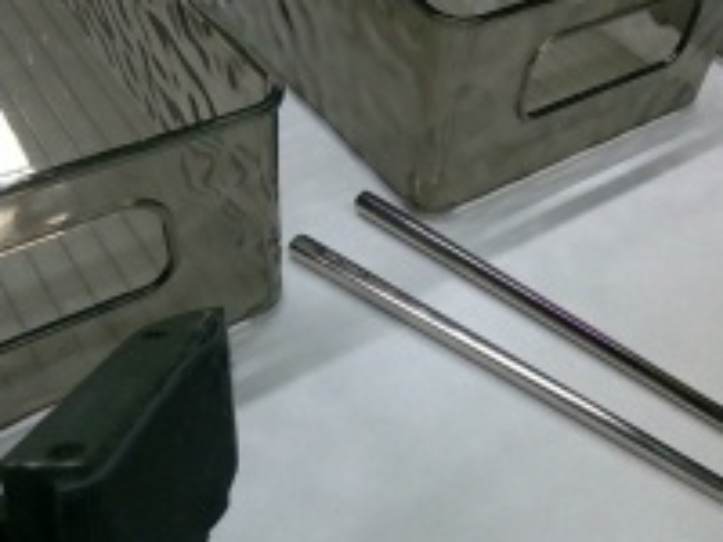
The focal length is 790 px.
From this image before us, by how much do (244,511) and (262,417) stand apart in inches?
1.08

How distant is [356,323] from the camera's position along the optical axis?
0.240 meters

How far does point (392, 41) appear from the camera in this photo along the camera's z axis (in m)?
0.239

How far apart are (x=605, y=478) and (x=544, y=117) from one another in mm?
124

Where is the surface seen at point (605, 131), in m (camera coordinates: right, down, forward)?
(0.094, -0.054, 0.296)

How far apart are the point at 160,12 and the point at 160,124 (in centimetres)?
5.5

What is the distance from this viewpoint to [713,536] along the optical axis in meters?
0.195

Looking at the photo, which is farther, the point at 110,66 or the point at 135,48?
the point at 110,66

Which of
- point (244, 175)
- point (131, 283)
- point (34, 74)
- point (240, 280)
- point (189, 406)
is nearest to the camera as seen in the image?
point (189, 406)

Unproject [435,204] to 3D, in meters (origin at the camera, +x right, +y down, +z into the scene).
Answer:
(0.026, -0.023, 0.266)

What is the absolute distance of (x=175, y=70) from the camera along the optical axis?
0.248 metres

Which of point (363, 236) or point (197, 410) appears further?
point (363, 236)

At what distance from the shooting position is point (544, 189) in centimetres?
28.5

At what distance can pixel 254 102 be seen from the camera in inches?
8.09

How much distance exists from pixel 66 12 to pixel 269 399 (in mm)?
207

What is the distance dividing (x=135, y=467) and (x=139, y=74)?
0.782 feet

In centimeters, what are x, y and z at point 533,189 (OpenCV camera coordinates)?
(6.3, -3.0, 28.5)

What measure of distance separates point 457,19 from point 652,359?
0.116 meters

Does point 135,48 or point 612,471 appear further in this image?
point 135,48

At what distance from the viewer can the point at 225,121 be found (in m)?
0.182

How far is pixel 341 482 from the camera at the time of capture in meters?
0.204

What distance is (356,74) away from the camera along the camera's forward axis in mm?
266

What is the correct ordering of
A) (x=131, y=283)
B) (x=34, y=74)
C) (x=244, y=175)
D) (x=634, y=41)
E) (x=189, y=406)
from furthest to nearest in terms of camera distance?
(x=634, y=41), (x=34, y=74), (x=131, y=283), (x=244, y=175), (x=189, y=406)
